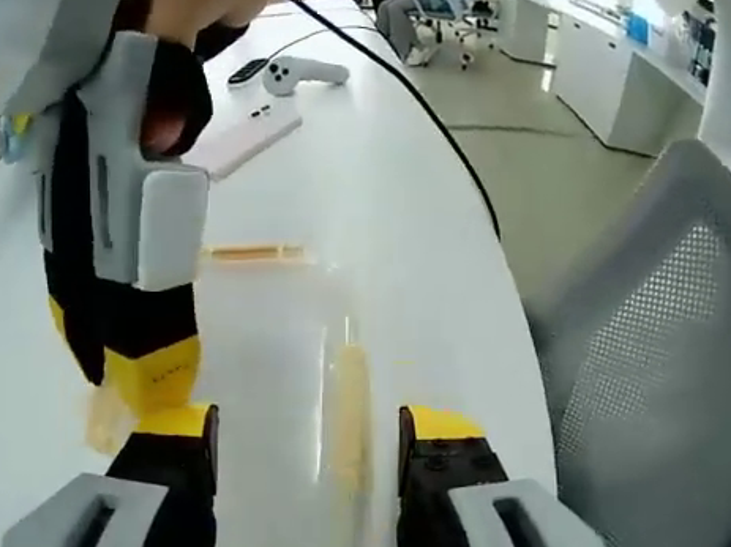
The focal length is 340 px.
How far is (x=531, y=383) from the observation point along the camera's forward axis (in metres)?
0.201

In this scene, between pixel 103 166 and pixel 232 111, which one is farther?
pixel 232 111

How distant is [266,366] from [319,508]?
10.0cm

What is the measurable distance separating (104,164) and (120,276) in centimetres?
3.3

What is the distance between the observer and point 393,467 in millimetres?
173

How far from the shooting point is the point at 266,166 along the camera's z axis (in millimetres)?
337

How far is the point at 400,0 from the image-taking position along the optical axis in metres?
1.860

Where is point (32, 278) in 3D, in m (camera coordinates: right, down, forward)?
(-0.390, 0.014, 0.248)

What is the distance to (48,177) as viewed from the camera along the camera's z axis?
7.7 cm

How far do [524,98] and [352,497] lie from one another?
2.670 m

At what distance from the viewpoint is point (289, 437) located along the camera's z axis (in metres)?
0.182

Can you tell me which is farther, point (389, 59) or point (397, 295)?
point (389, 59)

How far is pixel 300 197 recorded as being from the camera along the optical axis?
0.999 feet

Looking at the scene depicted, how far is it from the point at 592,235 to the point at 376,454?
157.9 cm

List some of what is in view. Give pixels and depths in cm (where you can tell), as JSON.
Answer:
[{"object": "white game controller", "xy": [294, 68], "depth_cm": 41.9}, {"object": "white bench", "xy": [3, 336]}, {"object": "grey mesh chair", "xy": [671, 383]}, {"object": "clear plastic box", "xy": [277, 383]}]

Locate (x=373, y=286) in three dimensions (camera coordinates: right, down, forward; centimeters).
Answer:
(0.6, 0.9, 24.7)

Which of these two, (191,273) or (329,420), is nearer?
(191,273)

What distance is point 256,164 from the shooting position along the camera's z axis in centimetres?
33.9
